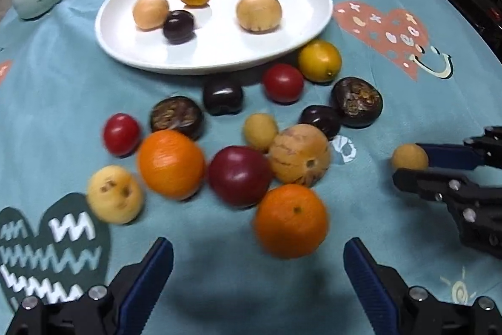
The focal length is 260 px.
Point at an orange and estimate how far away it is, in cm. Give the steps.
Location: (291, 218)
Opposite edges: (257, 236), (325, 207)
Apparent size = sqrt((325 - 257)^2 + (236 - 207)^2) = 74 px
Real size: about 4.2 cm
Distance = focal length * real size / apparent size = 260 * 4.2 / 74 = 14.8 cm
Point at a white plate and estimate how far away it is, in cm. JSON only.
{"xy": [220, 47], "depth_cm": 22.2}
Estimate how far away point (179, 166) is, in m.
0.145
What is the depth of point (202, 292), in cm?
14.8
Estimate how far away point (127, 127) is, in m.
0.170
